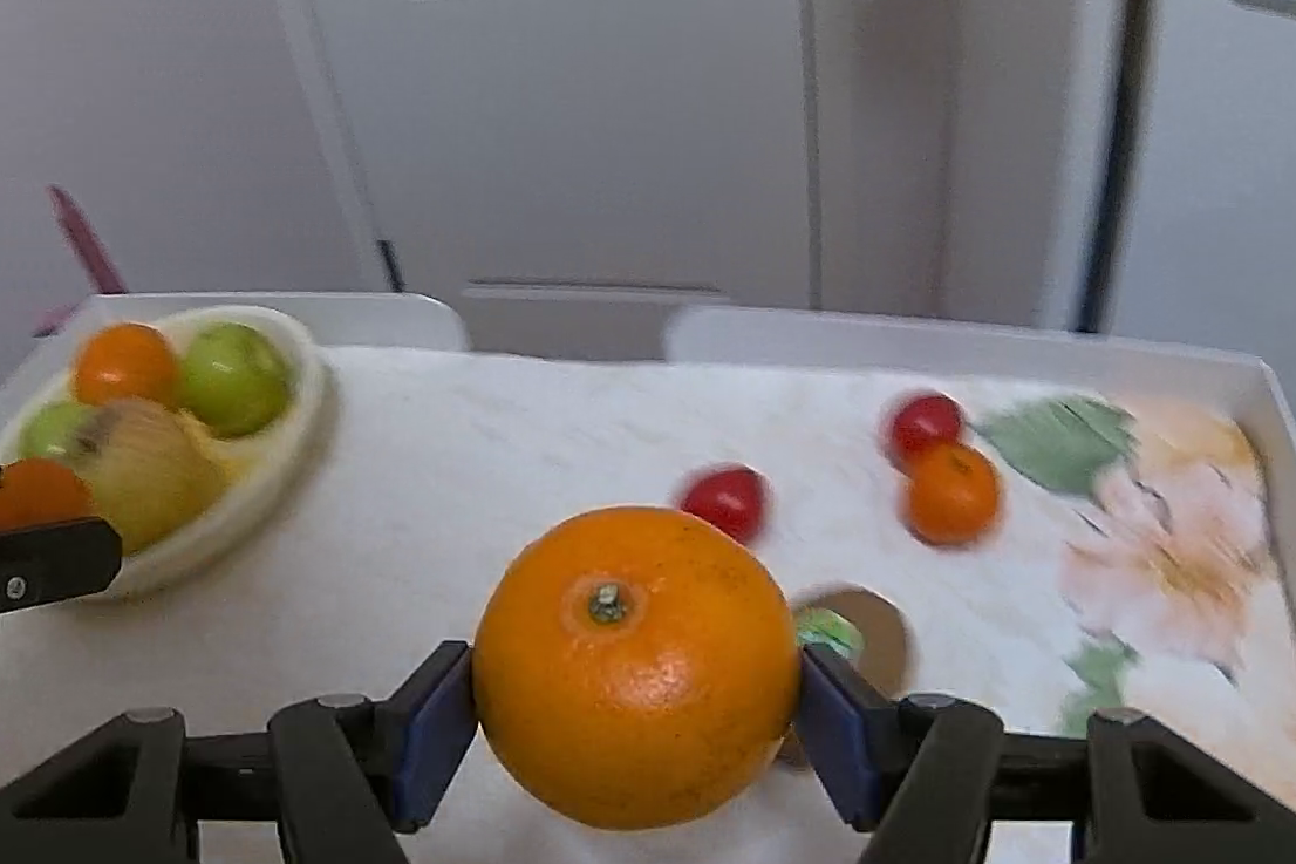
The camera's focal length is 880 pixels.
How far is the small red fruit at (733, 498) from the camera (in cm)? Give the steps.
Real size ~ 2.8 cm
Edge pixels: (696, 478), (764, 516)
Size in the image = sqrt((764 - 696)**2 + (516 - 478)**2) = 78 px
Distance = focal length * real size / size in the image = 880 * 2.8 / 78 = 31.6 cm
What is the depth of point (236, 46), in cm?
114.0
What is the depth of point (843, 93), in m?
1.123
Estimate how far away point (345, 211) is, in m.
1.471
